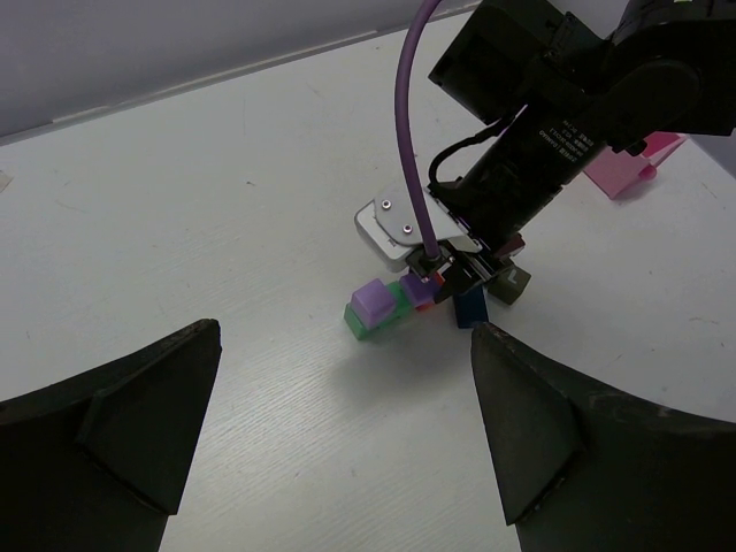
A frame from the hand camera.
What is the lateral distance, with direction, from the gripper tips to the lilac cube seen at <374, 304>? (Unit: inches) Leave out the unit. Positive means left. -0.7
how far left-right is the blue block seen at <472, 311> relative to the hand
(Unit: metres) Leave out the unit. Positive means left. -0.119
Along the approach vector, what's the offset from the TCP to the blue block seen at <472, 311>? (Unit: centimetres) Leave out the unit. 18.7
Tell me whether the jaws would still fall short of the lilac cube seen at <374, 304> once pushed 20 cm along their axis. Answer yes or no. no
